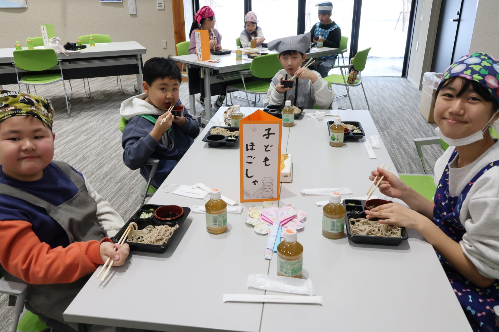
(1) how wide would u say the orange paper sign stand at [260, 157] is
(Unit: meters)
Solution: Close to 0.123 meters.
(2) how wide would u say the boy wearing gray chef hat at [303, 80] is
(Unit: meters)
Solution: Close to 0.403 meters.
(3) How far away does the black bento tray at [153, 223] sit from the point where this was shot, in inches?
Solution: That's 56.9 inches.
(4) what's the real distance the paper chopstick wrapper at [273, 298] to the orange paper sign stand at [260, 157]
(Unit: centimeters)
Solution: Estimated: 47.7 centimeters.
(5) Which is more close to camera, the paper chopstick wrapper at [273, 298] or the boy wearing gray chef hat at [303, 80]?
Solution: That would be the paper chopstick wrapper.
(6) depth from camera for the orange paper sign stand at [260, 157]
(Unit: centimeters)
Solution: Around 151.7 centimeters.
